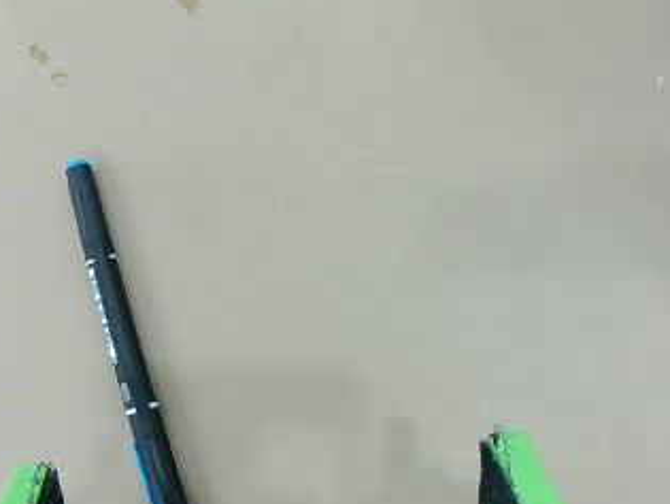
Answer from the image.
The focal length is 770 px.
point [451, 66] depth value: 25.3 centimeters
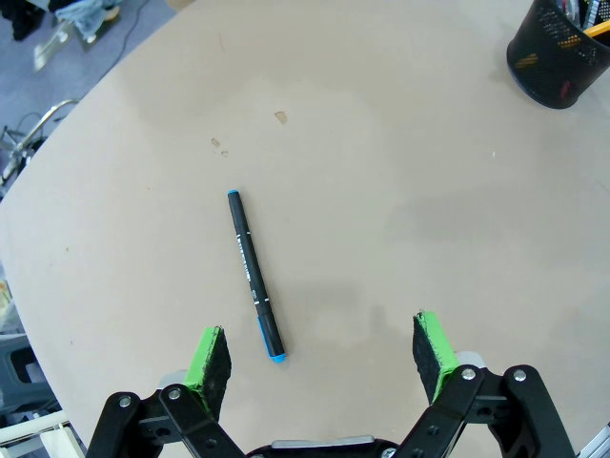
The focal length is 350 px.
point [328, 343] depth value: 23.9 centimeters
